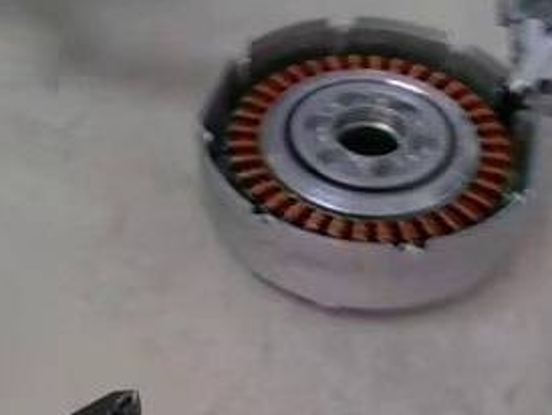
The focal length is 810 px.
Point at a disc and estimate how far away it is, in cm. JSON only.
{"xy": [367, 146], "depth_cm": 22.9}
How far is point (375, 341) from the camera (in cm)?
20.5
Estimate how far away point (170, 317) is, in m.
0.206
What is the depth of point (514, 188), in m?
0.212
